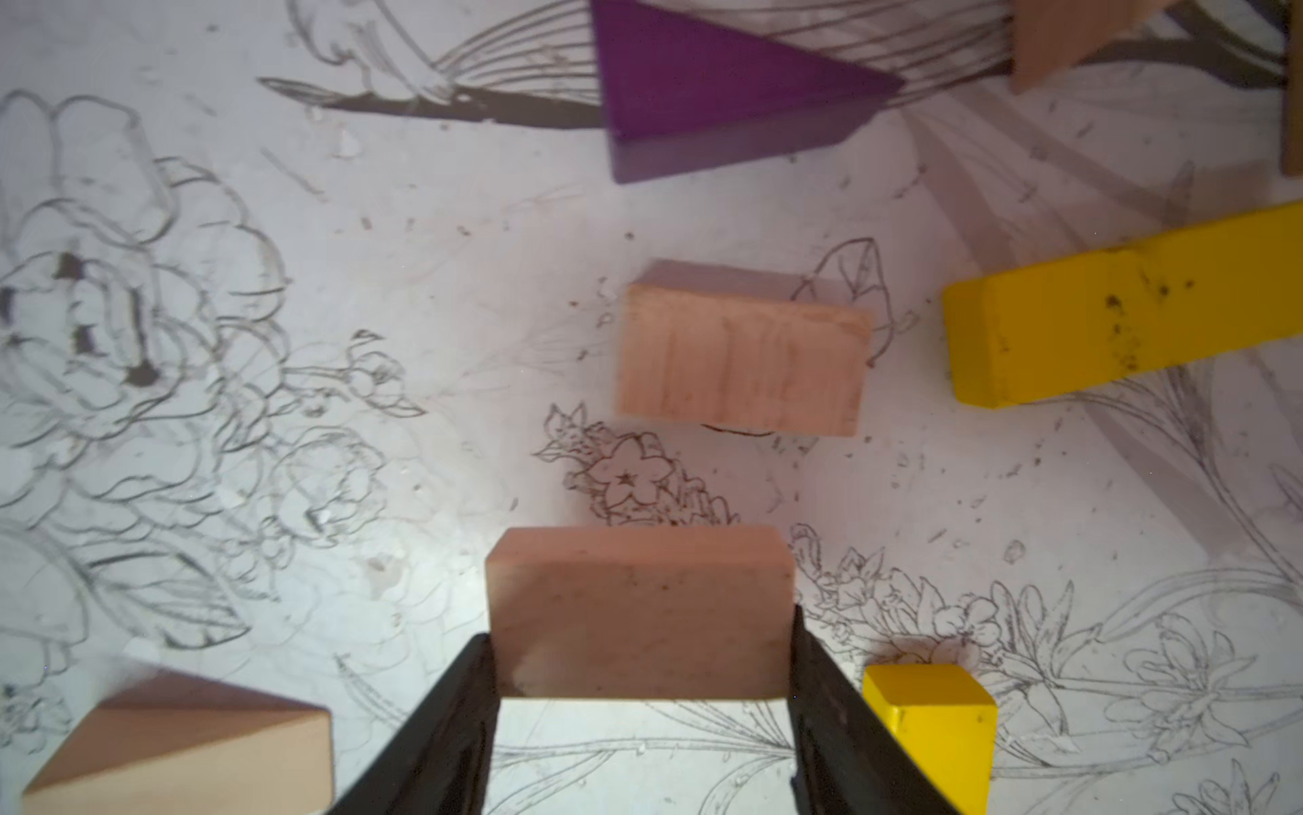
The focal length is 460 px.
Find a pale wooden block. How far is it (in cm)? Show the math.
Position in the image: (626, 612)
Edge pixels: (488, 612), (792, 612)
Apparent span = 792 - 488 = 304 px
Actual span: about 5.9 cm
Depth = focal length * actual span / apparent span = 460 * 5.9 / 304 = 8.9 cm
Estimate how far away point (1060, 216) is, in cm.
12.1
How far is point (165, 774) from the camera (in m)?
0.118
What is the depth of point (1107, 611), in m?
0.136
